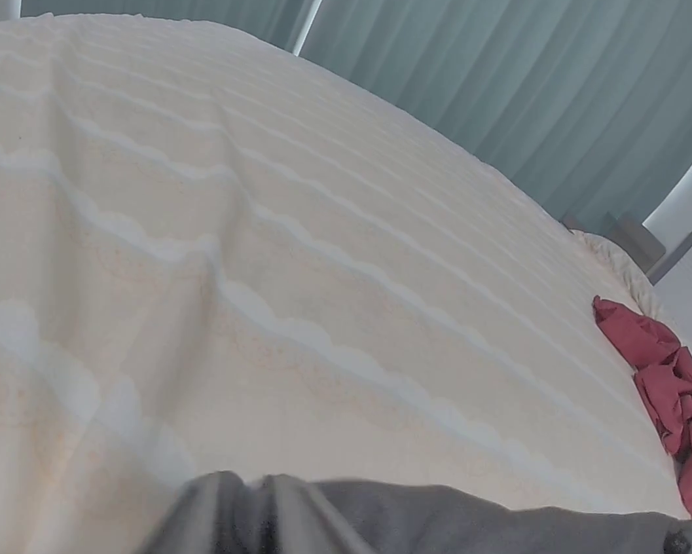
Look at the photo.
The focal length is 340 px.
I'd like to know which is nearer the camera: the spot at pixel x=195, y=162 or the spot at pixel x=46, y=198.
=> The spot at pixel x=46, y=198
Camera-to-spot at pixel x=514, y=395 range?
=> ~22.0 cm
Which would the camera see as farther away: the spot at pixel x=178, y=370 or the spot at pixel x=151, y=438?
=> The spot at pixel x=178, y=370
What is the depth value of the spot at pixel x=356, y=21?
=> ~122.0 cm
